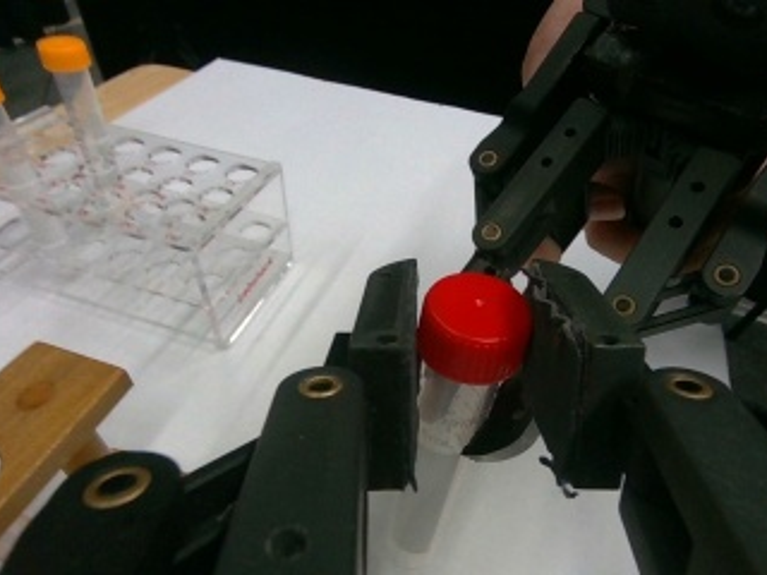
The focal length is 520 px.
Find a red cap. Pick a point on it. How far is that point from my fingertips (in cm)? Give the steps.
Where the fingertips would meet: at (468, 322), depth ≈ 11.4 cm
Red cap: at (475, 315), depth ≈ 9.4 cm
Ahead = object depth - fingertip depth = 9.4 - 11.4 = -2.0 cm
Right of the fingertips ≈ 0.0 cm
Down from the fingertips ≈ -0.3 cm
Distance = √(ahead² + right² + down²) = √((-2.0)² + 0.0² + (-0.3)²) = 2.0 cm
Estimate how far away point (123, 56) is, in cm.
131.6
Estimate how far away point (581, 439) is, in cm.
7.6
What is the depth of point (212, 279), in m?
0.259
